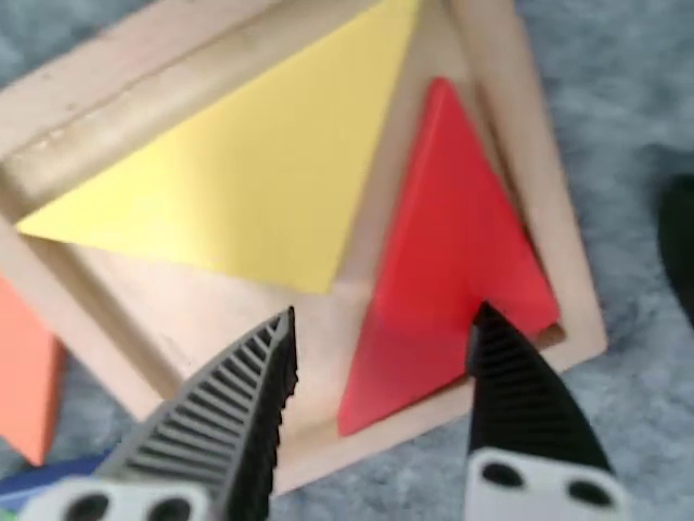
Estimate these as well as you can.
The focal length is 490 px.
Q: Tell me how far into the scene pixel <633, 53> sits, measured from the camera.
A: Approx. 9.8 centimeters.
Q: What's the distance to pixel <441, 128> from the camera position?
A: Approx. 10.0 centimeters.
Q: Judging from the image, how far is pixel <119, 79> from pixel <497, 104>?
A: Approx. 7.5 centimeters.
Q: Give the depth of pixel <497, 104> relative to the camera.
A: Approx. 10.0 centimeters.
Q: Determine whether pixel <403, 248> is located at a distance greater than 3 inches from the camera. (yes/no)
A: Yes.
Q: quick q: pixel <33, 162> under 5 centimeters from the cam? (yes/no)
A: No.
